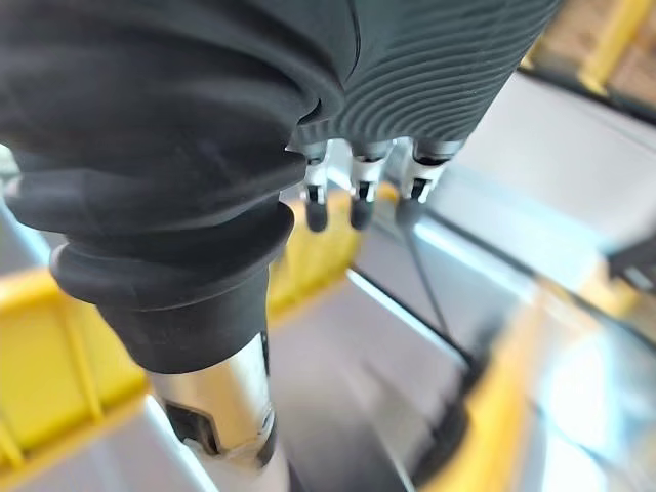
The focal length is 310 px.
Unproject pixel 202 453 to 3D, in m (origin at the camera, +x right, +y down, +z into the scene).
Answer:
(-0.058, 0.095, 0.154)

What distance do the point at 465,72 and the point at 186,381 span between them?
0.334 feet

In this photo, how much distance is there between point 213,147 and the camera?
0.051 meters

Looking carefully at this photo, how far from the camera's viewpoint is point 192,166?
0.164 ft

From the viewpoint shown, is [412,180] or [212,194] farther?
[412,180]

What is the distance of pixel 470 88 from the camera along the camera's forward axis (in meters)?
0.079

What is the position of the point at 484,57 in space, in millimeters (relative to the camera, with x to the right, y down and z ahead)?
(35, -43, 66)

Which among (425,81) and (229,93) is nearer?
(229,93)

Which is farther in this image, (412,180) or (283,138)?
(412,180)

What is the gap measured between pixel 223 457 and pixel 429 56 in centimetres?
18.5

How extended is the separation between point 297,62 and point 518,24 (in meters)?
0.047

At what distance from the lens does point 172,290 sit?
0.062 metres

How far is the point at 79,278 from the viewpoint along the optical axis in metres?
0.055

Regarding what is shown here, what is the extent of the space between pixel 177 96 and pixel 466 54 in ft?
0.191

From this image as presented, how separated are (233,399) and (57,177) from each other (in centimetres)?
11.5

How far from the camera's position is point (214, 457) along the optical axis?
156 millimetres

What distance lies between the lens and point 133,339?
70 millimetres

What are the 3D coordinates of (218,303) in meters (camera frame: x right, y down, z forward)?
(-0.024, 0.010, 0.073)

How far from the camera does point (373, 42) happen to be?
0.190ft

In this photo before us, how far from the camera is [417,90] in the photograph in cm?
7.6

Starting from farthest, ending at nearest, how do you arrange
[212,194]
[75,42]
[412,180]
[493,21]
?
[412,180] > [493,21] > [212,194] > [75,42]

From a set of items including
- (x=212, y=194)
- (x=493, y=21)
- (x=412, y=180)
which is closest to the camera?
(x=212, y=194)
